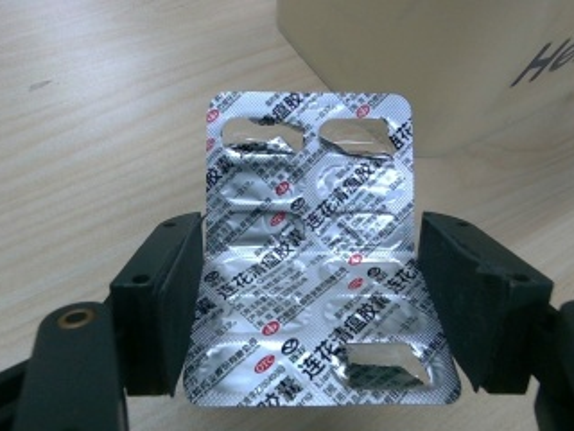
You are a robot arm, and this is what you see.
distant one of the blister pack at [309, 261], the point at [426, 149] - The point at [426, 149]
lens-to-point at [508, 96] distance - 6.7 inches
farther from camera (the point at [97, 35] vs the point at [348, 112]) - The point at [97, 35]
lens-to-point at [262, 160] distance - 4.1 inches
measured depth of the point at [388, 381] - 3.3 inches
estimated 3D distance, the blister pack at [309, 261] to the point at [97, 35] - 8.0 inches
